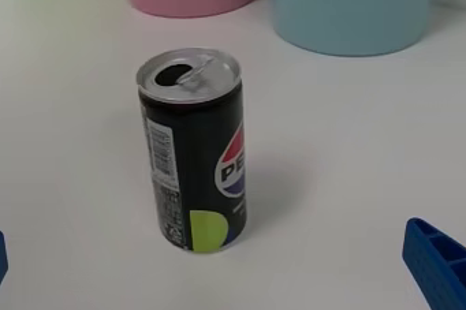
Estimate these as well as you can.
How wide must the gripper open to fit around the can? 4.8 centimetres
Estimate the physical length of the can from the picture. 11.1 centimetres
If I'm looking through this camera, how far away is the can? 24.9 centimetres
